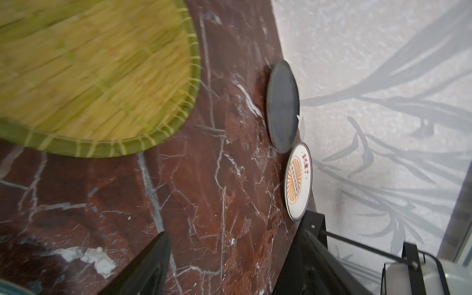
(1) Were the yellow woven plate at pixel x=100, y=68 exchanged with an item placed at the very middle of the picture, in which direction, right or left, would the yellow woven plate at pixel x=100, y=68 be carried?
Solution: right
(2) To centre the yellow woven plate at pixel x=100, y=68 by trimming the frame, which side should I trim, right or left?
Solution: right
